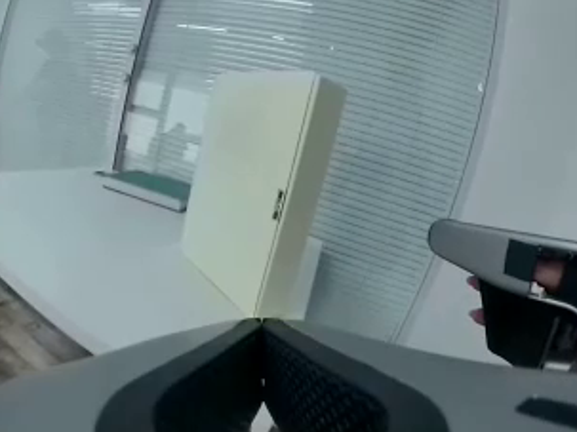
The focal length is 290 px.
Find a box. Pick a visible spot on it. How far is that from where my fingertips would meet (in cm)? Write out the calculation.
Where the fingertips would meet: pixel (284, 310), depth ≈ 11.0 cm
Box: pixel (254, 195), depth ≈ 36.0 cm
Forward = object depth − fingertip depth = 36.0 − 11.0 = 25.0 cm
Right of the fingertips ≈ -2.1 cm
Down from the fingertips ≈ -3.3 cm
Total distance = √(forward² + right² + down²) = √(25.0² + (-2.1)² + (-3.3)²) = 25.3 cm
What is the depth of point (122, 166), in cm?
95.0
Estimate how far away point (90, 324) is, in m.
0.26
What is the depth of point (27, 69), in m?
1.08
